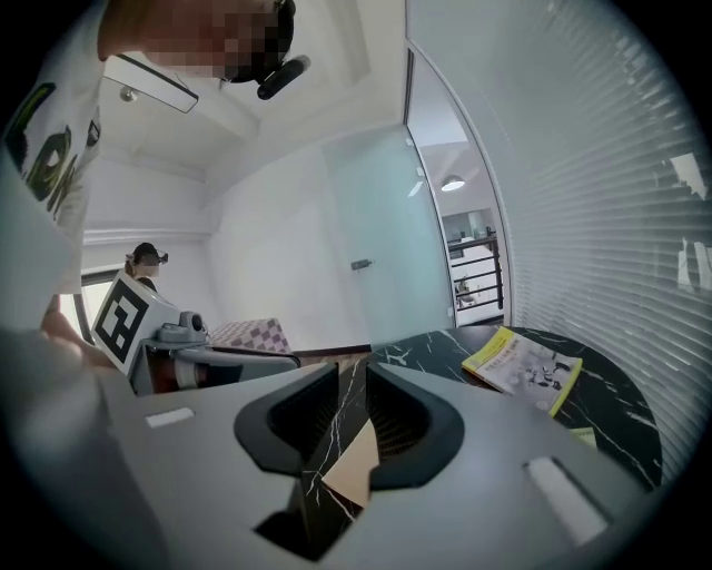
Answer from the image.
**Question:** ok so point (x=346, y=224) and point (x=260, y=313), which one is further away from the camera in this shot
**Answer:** Point (x=260, y=313)

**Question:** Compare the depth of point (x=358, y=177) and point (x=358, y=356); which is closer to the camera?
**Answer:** Point (x=358, y=177)

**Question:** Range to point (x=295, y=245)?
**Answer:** Approximately 170 cm

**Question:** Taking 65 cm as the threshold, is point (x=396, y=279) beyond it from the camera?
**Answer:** Yes

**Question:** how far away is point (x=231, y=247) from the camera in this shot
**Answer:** Approximately 189 cm

